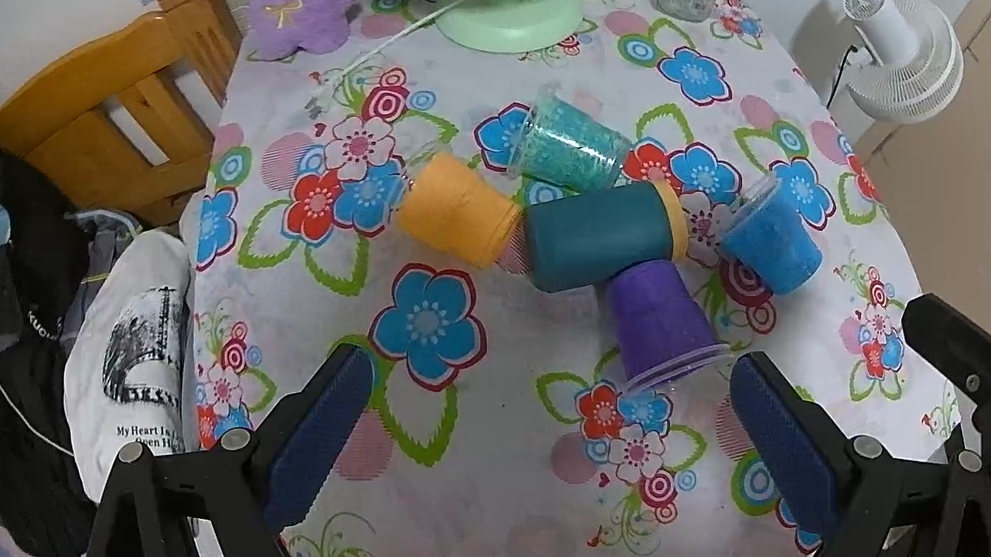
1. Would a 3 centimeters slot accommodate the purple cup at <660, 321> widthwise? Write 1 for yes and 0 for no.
0
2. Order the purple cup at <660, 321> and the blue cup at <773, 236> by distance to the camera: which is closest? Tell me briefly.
the purple cup
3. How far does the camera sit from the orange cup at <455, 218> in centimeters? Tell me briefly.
Roughly 28.4 centimeters.
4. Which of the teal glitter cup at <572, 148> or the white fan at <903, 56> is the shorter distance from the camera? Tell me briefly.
Looks like the teal glitter cup.
